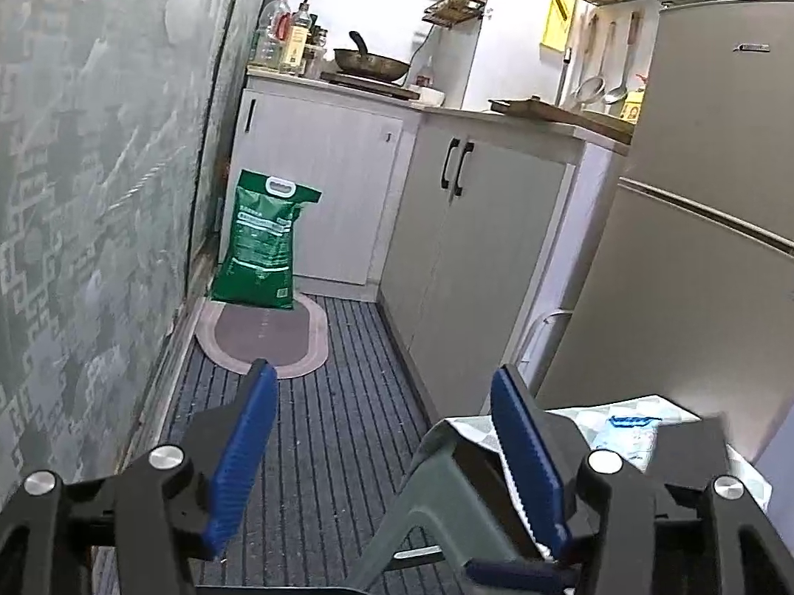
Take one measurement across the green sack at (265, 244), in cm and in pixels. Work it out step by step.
True size ~ 41.7 cm
Edge pixels: (251, 304), (281, 178)
Size in pixels = sqrt((281 - 251)**2 + (304 - 178)**2) = 130 px
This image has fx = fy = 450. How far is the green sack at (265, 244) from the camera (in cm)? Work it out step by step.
Distance = focal length * true size / size in pixels = 450 * 41.7 / 130 = 144.3 cm
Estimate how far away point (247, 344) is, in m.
1.188
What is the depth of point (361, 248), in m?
1.590
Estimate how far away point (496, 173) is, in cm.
90.4
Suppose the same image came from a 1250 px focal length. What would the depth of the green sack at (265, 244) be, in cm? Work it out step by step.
Distance = focal length * true size / size in pixels = 1250 * 41.7 / 130 = 401.0 cm
